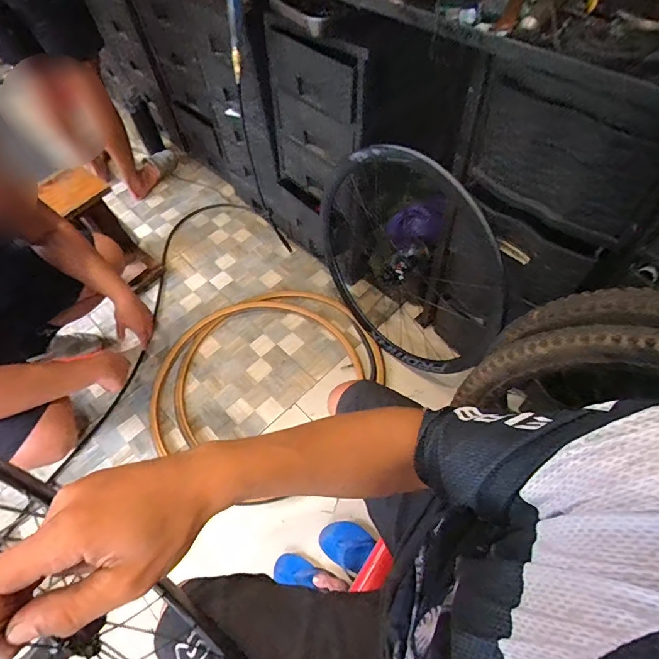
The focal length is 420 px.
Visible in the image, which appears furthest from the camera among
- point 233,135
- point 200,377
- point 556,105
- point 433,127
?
point 233,135

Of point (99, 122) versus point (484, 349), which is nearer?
point (484, 349)

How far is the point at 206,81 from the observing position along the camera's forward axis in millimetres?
1417

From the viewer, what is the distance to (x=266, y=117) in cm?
128.2

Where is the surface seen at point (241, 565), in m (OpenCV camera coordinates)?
(-0.214, 0.576, 1.027)

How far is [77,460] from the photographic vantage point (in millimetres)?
1216

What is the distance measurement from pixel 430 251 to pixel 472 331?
27.2 centimetres

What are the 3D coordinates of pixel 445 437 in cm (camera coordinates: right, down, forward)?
(10.1, 9.4, 36.7)

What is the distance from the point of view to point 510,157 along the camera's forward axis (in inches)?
30.31

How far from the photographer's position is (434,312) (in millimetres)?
1238

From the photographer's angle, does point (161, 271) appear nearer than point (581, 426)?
No

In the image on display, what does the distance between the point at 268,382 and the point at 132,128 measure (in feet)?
4.809

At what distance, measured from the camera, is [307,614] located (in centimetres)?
56.4

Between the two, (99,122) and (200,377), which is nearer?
(200,377)

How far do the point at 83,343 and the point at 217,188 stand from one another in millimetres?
879

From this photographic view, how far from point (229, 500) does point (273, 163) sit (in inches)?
50.60

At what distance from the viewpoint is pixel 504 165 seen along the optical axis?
0.789 metres

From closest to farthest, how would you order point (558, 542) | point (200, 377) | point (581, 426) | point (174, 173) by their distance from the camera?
point (558, 542)
point (581, 426)
point (200, 377)
point (174, 173)

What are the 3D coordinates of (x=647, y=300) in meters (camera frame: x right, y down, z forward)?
(0.487, -0.044, 0.645)

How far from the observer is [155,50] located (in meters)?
1.583

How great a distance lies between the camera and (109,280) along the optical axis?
1.096 m

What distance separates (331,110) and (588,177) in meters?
0.642

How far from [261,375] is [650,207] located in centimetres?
104.5
